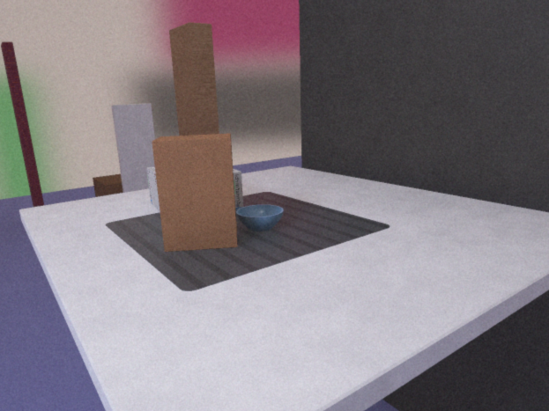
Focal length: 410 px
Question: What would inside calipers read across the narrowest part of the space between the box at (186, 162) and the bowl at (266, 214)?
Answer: 0.7 centimeters

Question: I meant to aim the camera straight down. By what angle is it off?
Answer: 75°

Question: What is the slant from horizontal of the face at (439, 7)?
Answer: 90°

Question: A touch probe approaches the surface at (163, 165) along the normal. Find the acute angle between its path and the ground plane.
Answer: 0°

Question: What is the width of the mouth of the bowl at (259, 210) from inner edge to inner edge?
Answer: 7.8 centimeters

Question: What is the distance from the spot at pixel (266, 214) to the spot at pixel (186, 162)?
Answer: 21.1 centimeters

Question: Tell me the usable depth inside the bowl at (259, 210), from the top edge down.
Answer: 2.7 centimeters

